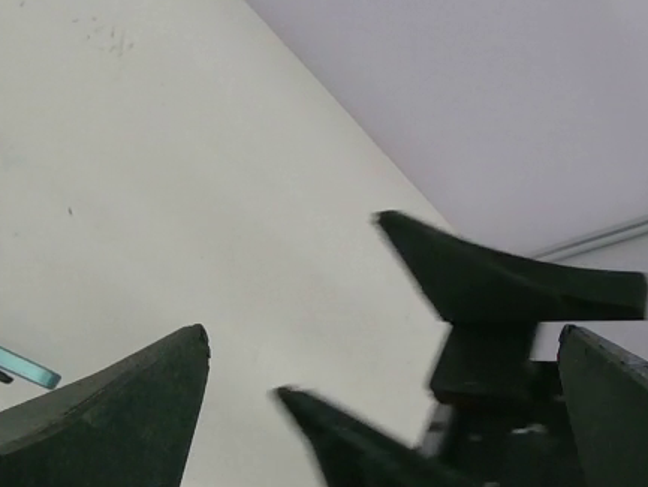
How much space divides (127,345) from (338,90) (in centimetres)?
55.1

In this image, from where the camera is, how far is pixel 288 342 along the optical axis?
2.160ft

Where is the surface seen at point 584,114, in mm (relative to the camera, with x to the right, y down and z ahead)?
(409, -203, 891)

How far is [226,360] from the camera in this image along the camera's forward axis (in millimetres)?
582

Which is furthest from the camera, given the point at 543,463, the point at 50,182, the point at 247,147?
the point at 247,147

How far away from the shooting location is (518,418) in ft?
0.827

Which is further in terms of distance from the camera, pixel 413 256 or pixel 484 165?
pixel 484 165

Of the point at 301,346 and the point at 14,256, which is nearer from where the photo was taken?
the point at 14,256

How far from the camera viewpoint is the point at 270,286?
0.666 meters

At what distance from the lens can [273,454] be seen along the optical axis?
0.589 m

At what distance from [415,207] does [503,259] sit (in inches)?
31.01

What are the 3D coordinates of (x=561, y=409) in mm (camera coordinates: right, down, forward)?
(104, 73, 244)

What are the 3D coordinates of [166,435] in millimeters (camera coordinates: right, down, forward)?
(-32, 40, 124)

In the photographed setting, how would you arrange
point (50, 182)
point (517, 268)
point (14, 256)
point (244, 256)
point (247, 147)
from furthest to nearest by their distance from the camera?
point (247, 147) > point (244, 256) > point (50, 182) > point (14, 256) > point (517, 268)

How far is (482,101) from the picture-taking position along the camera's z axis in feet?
2.939

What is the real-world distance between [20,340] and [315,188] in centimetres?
44.0

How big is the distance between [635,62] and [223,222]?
620 millimetres

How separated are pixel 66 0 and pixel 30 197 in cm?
20.7

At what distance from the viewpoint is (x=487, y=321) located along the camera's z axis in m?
0.274

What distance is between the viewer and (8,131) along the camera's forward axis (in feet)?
1.589

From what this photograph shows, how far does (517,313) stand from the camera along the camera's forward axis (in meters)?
0.261

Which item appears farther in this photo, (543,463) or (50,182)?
(50,182)

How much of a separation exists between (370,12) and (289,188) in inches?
10.44
